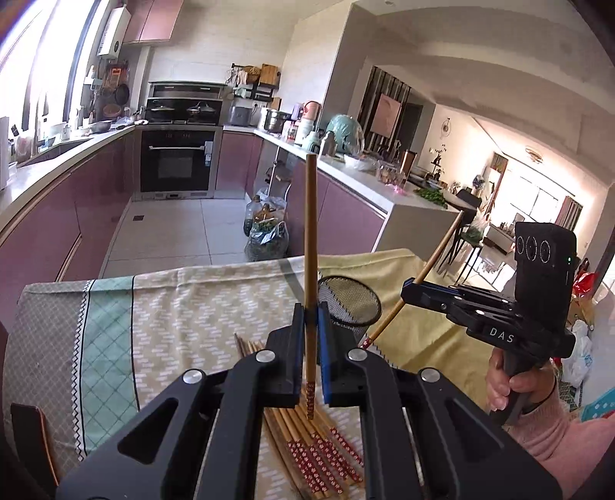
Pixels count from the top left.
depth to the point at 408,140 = 3.88 m
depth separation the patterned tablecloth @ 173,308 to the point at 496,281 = 2.91 m
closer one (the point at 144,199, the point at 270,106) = the point at 144,199
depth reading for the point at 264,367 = 0.08 m
